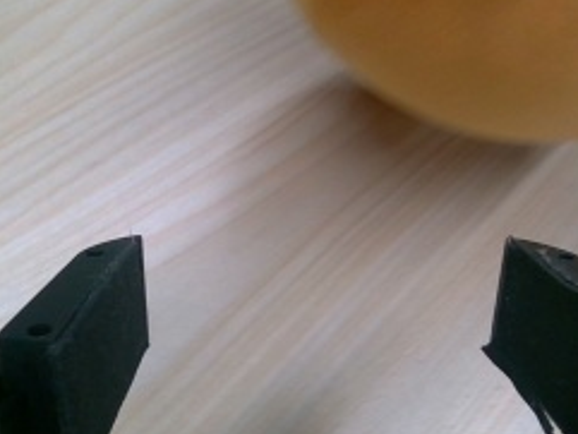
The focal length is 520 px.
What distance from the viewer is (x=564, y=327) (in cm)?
7.8

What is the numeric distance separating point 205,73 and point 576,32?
12.7 cm

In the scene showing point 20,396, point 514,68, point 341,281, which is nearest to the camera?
point 20,396

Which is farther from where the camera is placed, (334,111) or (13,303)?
(334,111)

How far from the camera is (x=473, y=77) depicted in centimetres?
14.8

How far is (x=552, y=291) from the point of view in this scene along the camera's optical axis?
3.19 inches

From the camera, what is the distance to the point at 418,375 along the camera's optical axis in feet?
0.513

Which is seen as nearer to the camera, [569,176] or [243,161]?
[243,161]

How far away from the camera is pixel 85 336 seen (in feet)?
0.230

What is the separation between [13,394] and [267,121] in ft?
0.491

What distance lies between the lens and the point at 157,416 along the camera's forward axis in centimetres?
13.8

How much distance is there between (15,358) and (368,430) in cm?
10.9

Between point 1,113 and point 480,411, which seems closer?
point 480,411

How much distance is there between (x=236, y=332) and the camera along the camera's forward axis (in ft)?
0.504

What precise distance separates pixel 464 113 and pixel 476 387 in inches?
3.25

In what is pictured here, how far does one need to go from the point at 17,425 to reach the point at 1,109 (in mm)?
149

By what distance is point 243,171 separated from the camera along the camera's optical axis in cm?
18.4

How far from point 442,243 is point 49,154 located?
138 mm

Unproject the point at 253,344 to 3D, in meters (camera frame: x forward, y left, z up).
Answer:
(0.153, 0.011, -0.038)

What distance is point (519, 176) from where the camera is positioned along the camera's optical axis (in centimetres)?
20.6

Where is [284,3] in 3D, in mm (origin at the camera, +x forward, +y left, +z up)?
(235, 2, 94)

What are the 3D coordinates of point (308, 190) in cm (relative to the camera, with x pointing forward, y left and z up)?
(18.5, -0.7, 0.9)

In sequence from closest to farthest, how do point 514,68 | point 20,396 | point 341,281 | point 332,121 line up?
1. point 20,396
2. point 514,68
3. point 341,281
4. point 332,121
